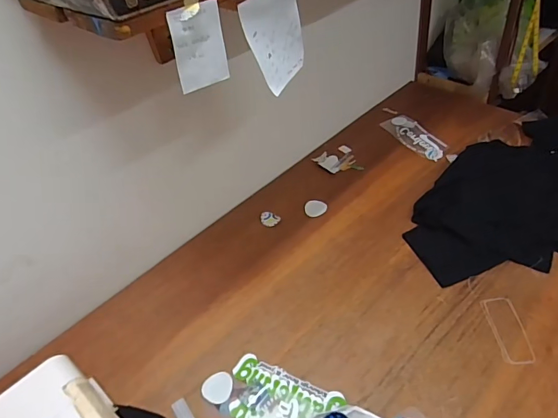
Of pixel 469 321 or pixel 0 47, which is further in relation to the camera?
pixel 469 321

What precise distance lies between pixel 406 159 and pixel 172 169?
0.697 m

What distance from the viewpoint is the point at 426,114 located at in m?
1.469

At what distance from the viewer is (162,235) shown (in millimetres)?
1114

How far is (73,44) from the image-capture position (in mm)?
811

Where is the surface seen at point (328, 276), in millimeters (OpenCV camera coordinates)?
(121, 164, 1006)

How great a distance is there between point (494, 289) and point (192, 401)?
0.694 metres

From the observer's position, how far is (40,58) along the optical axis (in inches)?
31.20

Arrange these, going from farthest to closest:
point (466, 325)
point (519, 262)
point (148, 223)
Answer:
point (148, 223), point (519, 262), point (466, 325)

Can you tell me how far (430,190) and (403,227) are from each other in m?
0.155

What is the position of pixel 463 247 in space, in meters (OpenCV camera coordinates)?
(0.461, 0.097, 1.007)

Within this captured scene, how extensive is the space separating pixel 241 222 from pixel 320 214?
8.68 inches

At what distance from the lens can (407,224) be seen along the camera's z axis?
1.084 meters

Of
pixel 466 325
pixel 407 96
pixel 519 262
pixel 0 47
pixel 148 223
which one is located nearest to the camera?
pixel 0 47

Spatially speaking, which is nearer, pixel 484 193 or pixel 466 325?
pixel 466 325

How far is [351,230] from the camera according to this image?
110.2 centimetres

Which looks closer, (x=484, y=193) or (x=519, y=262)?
(x=519, y=262)

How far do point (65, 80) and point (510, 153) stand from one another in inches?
47.14

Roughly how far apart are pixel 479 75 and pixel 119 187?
4.013 feet

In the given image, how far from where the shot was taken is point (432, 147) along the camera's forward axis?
4.330 ft

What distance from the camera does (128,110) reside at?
37.58 inches

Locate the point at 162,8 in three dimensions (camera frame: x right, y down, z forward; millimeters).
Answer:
(-139, -242, 517)

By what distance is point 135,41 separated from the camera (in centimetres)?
89.7
